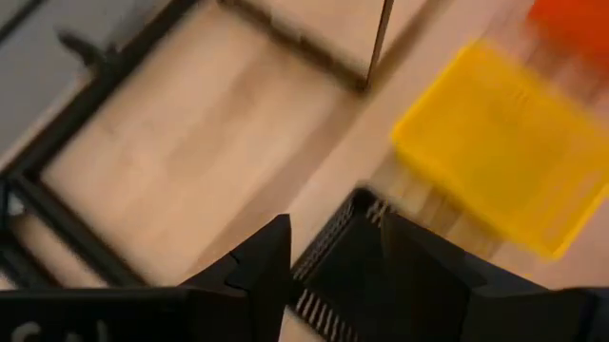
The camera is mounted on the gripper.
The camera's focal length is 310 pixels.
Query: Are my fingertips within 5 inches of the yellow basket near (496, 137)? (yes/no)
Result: no
